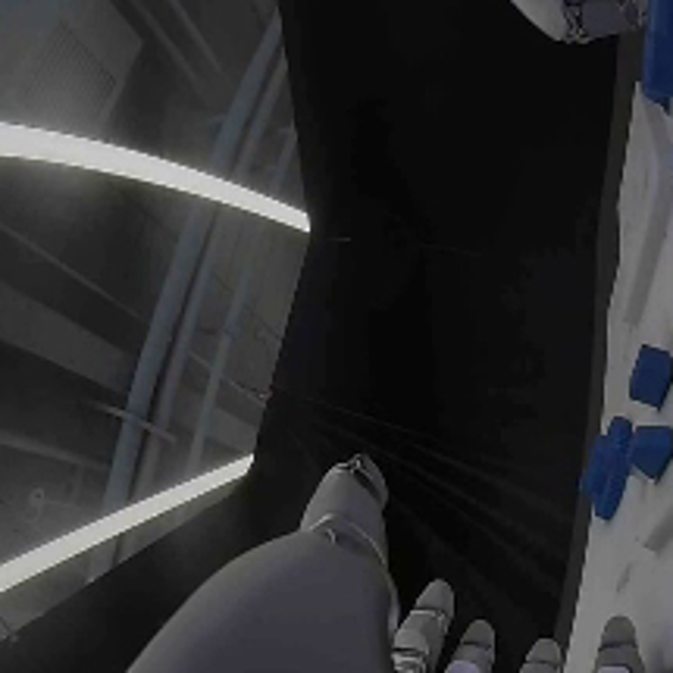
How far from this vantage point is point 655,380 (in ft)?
0.436

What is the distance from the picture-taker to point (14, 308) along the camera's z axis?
169.6 centimetres

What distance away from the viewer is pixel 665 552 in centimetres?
11.1

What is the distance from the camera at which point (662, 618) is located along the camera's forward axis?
0.098 meters

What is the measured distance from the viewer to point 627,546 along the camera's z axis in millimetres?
152

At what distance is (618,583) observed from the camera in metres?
0.149

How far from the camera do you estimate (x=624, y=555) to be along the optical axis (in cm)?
15.2

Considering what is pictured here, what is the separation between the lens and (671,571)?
10.1cm
